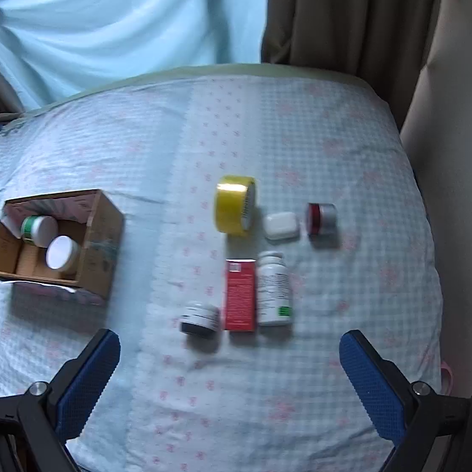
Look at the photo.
The white pill bottle at pixel (273, 298): how wide?
=> 4.5 centimeters
how long is the thing, the white pill bottle at pixel (273, 298)
=> 10.8 centimeters
How wide do my fingers need to spread to hold the red box at pixel (240, 271)?
=> 4.0 centimeters
Between the white pill bottle at pixel (273, 298) and the white lid at pixel (63, 250), which is at greater depth?
=> the white lid
Give an estimate of the overall length of the red box at pixel (240, 271).
=> 10.2 centimeters
how far away is the yellow tape roll at pixel (235, 191) from the camera in this shot
=> 35.6 centimeters
